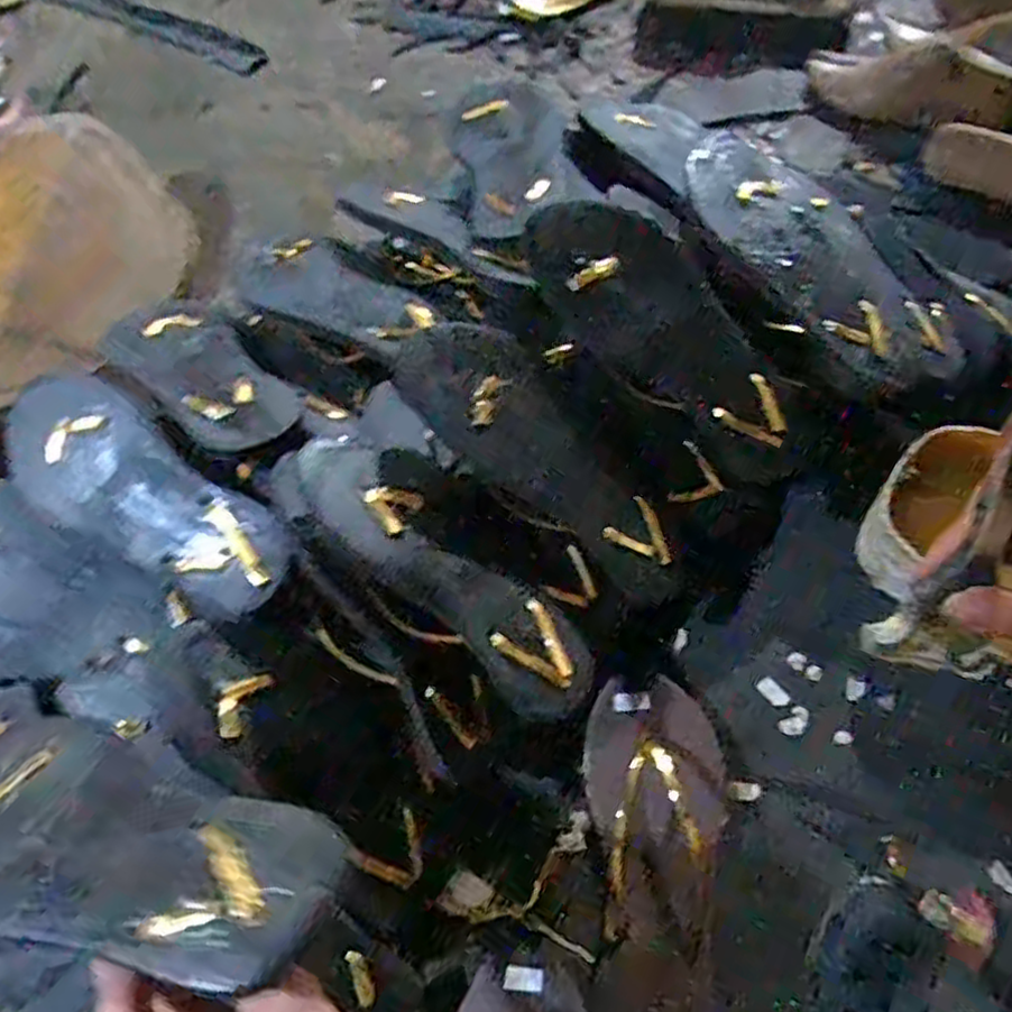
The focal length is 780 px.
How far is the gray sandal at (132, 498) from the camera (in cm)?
52.1
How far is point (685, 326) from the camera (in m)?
0.545
